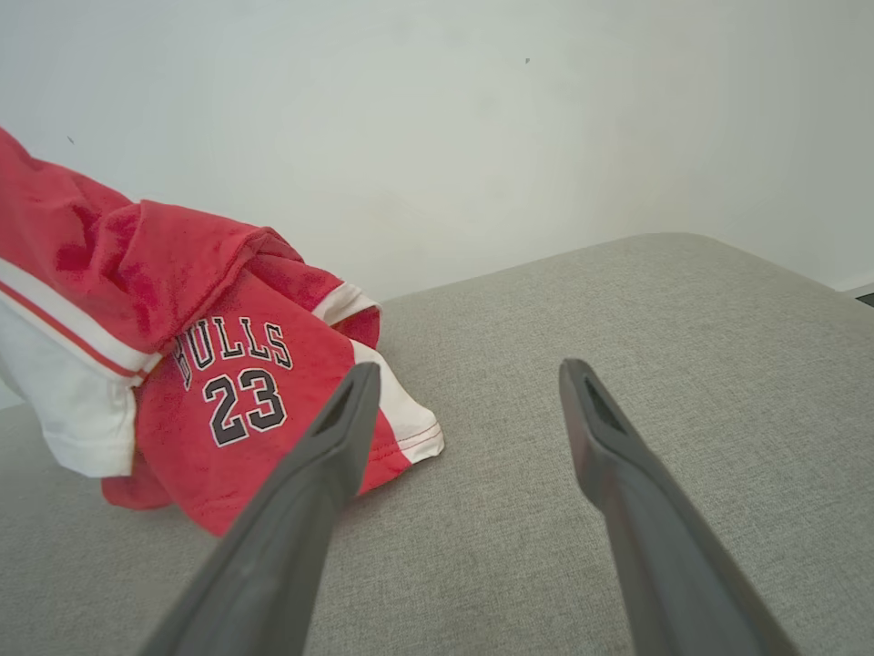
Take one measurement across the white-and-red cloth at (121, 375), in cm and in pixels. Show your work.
Physical size ~ 13.7 cm
Edges: (79, 471), (193, 211)
Size in pixels = sqrt((193 - 79)**2 + (471 - 211)**2) = 284 px
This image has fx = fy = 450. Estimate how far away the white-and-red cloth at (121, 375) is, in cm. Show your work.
Distance = focal length * physical size / size in pixels = 450 * 13.7 / 284 = 21.7 cm
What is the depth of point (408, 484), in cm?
24.3
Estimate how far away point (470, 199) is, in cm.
62.0
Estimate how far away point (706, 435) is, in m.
0.231
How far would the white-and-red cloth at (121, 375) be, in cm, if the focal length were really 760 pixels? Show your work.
Distance = focal length * physical size / size in pixels = 760 * 13.7 / 284 = 36.7 cm
